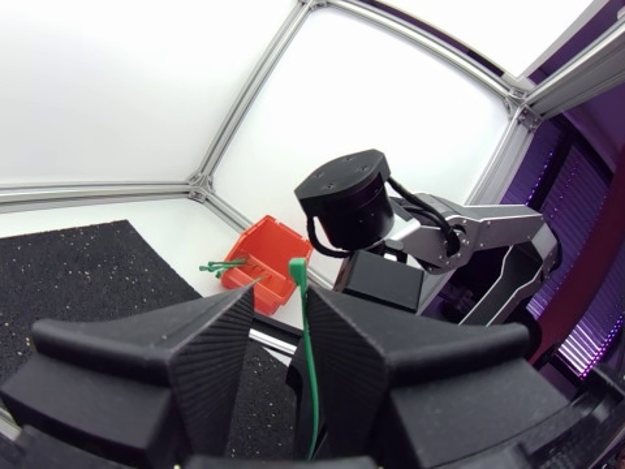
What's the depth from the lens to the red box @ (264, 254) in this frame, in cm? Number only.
75.3
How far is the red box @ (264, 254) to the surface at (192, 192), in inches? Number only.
12.7
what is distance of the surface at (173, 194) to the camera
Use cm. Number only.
79.0
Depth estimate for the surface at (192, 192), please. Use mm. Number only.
850
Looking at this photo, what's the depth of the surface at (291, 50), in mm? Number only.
768
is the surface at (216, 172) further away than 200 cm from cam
no
